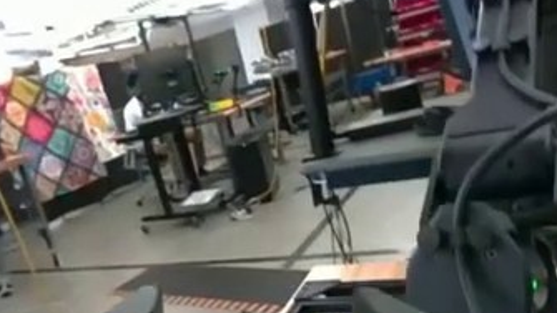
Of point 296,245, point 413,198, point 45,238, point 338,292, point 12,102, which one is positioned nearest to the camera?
point 338,292

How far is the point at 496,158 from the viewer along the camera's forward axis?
33.3cm

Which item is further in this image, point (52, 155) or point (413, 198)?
point (52, 155)

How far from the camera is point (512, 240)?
0.927 feet

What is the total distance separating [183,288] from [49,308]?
1.007 meters

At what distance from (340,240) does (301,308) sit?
0.554 metres

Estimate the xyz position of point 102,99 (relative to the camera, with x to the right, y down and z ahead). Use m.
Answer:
(-1.933, -0.628, 5.794)

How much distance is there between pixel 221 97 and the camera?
5.282m

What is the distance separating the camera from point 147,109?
4.382 meters

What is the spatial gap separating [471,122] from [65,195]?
5679 mm

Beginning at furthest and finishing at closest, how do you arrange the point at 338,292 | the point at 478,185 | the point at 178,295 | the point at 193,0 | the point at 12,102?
the point at 193,0 → the point at 12,102 → the point at 178,295 → the point at 338,292 → the point at 478,185

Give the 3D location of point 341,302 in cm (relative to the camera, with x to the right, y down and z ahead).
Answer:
(9.3, 21.8, 80.3)

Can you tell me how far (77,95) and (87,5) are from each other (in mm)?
918

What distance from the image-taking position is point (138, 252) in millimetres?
4100

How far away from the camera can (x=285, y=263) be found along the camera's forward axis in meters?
3.209

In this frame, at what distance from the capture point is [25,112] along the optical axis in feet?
17.266

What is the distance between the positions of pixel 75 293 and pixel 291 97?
2745 millimetres

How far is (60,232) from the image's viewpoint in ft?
17.161

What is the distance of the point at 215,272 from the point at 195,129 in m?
1.962

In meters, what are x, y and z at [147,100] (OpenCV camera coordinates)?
(-1.063, -0.446, 4.307)

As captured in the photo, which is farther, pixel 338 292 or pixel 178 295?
pixel 178 295

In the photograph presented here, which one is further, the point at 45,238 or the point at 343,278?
the point at 45,238

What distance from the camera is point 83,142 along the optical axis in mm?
5665
